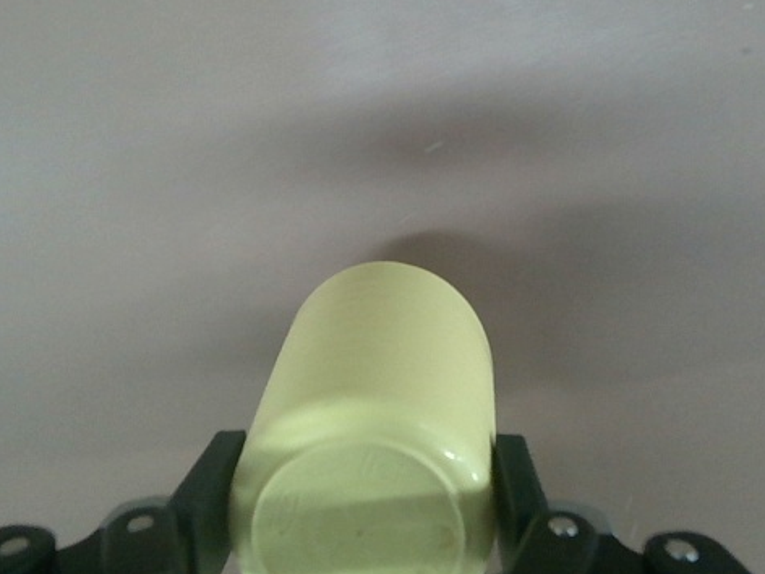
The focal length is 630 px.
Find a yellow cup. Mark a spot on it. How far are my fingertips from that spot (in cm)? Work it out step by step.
Where the fingertips would meet: pixel (374, 464), depth ≈ 16.4 cm
Yellow cup: pixel (363, 518), depth ≈ 12.4 cm
Ahead = object depth - fingertip depth = 12.4 - 16.4 = -4.0 cm
Right of the fingertips ≈ 0.1 cm
Down from the fingertips ≈ -0.4 cm
Distance = √(ahead² + right² + down²) = √((-4.0)² + 0.1² + (-0.4)²) = 4.0 cm
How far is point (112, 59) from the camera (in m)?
0.254
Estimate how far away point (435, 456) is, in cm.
12.2
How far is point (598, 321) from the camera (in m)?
0.265
